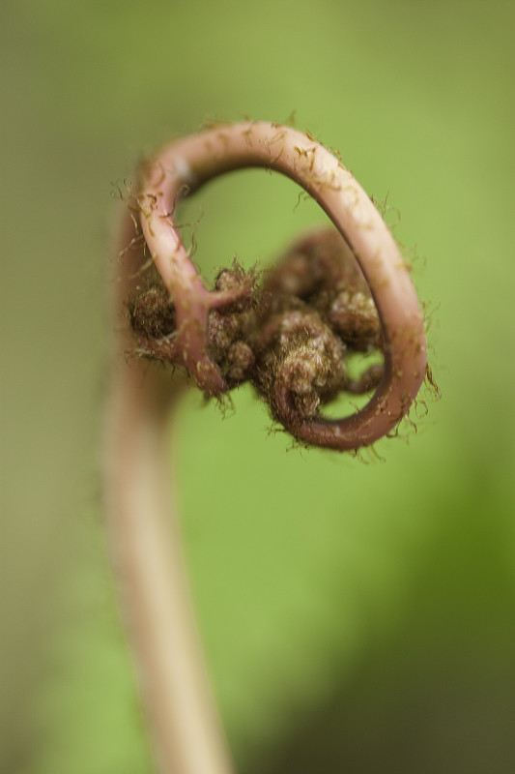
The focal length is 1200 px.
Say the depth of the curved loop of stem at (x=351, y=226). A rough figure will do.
8 cm
